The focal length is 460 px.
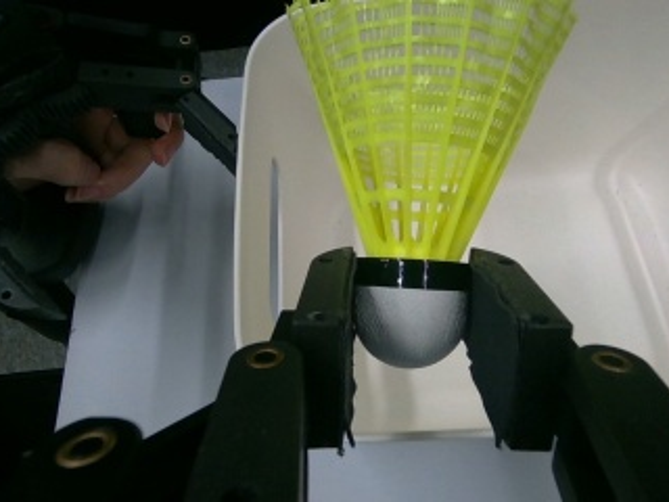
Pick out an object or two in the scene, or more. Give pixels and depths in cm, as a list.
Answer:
- bin [655, 210]: 29.1 cm
- yellow-skirted shuttlecock [423, 126]: 7.5 cm

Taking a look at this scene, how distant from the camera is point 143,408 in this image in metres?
0.285

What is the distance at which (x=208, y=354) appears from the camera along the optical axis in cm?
29.6

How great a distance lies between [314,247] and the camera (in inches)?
10.98

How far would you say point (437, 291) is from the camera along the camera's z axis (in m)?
0.086

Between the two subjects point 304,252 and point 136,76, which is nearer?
point 136,76

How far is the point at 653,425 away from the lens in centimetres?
5.1

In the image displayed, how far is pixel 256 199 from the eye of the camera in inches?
7.20

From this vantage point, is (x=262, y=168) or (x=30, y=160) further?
(x=30, y=160)

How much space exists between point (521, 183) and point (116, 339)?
11.67 inches

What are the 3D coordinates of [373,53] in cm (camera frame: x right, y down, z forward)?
(0.6, -3.2, 7.3)

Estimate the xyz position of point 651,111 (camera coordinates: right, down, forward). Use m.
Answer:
(0.199, -0.088, 0.271)

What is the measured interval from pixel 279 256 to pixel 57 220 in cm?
14.7

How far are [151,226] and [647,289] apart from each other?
34.1 centimetres

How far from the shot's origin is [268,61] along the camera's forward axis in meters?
0.204

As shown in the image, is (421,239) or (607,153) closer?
(421,239)

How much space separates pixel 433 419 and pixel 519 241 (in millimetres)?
131

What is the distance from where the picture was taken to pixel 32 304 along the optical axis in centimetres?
17.3
